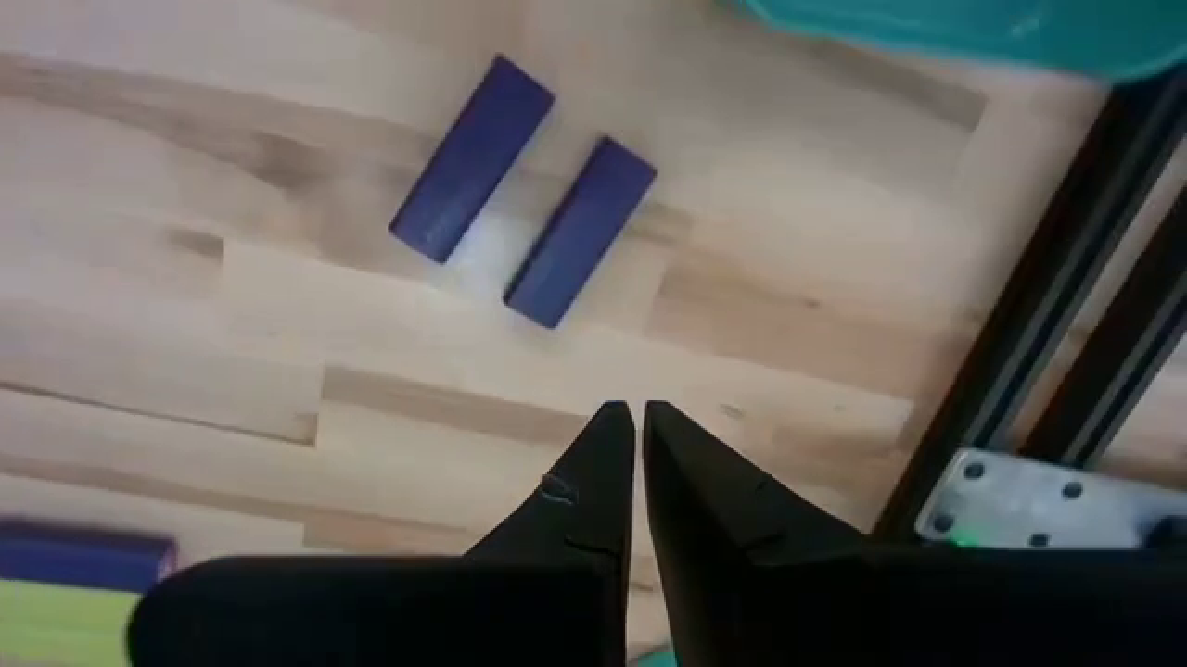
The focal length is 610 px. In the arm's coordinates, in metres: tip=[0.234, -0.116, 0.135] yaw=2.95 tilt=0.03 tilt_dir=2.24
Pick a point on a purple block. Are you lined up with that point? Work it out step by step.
Purple block: at (509, 104)
Going straight down, the gripper lands at: (611, 249)
Error right in the picture ≈ -0.037 m
Error up in the picture ≈ 0.053 m
Picture right, in the arm's axes = (cos(yaw), sin(yaw)) = (cos(2.95), sin(2.95)) = (-0.982, 0.190)
Picture up, in the arm's axes = (-sin(yaw), cos(yaw)) = (-0.190, -0.982)
Move = error right × picture right + error up × picture up = -0.037 × (-0.982, 0.190) + 0.053 × (-0.190, -0.982) = (0.026, -0.059) m
Target = tip + move = (0.234, -0.116) + (0.026, -0.059) = (0.260, -0.175) m
Length of the move = √(0.026² + (-0.059)²) = 0.064 m
Lined up (within 0.02 m)? 0.064 ≥ 0.02, so no
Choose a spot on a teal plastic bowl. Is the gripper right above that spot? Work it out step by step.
Teal plastic bowl: at (1115, 39)
Going straight down, the gripper lands at: (611, 249)
Error right in the picture ≈ 0.162 m
Error up in the picture ≈ 0.074 m
Picture right, in the arm's axes = (cos(yaw), sin(yaw)) = (cos(2.95), sin(2.95)) = (-0.982, 0.190)
Picture up, in the arm's axes = (-sin(yaw), cos(yaw)) = (-0.190, -0.982)
Move = error right × picture right + error up × picture up = 0.162 × (-0.982, 0.190) + 0.074 × (-0.190, -0.982) = (-0.173, -0.042) m
Target = tip + move = (0.234, -0.116) + (-0.173, -0.042) = (0.061, -0.158) m
Length of the move = √((-0.173)² + (-0.042)²) = 0.178 m
Lined up (within 0.02 m)? 0.178 ≥ 0.02, so no
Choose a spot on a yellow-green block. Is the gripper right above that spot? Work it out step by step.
Yellow-green block: at (63, 623)
Going straight down, the gripper lands at: (611, 249)
Error right in the picture ≈ -0.256 m
Error up in the picture ≈ -0.177 m
Picture right, in the arm's axes = (cos(yaw), sin(yaw)) = (cos(2.95), sin(2.95)) = (-0.982, 0.190)
Picture up, in the arm's axes = (-sin(yaw), cos(yaw)) = (-0.190, -0.982)
Move = error right × picture right + error up × picture up = -0.256 × (-0.982, 0.190) + (-0.177) × (-0.190, -0.982) = (0.285, 0.125) m
Target = tip + move = (0.234, -0.116) + (0.285, 0.125) = (0.519, 0.009) m
Length of the move = √(0.285² + 0.125²) = 0.311 m
Lined up (within 0.02 m)? 0.311 ≥ 0.02, so no
